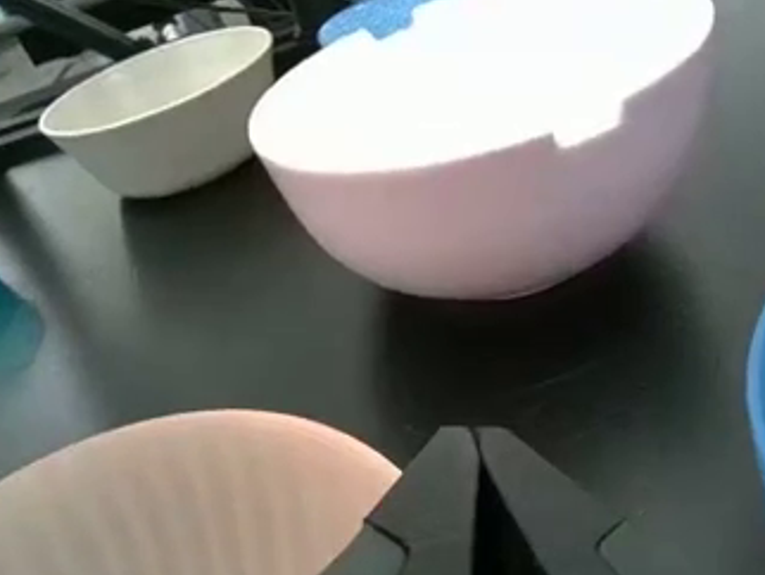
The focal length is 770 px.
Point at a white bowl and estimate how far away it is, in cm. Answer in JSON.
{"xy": [559, 77], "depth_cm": 36.3}
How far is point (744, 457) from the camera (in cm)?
23.3
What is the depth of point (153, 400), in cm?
34.3
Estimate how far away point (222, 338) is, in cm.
36.8
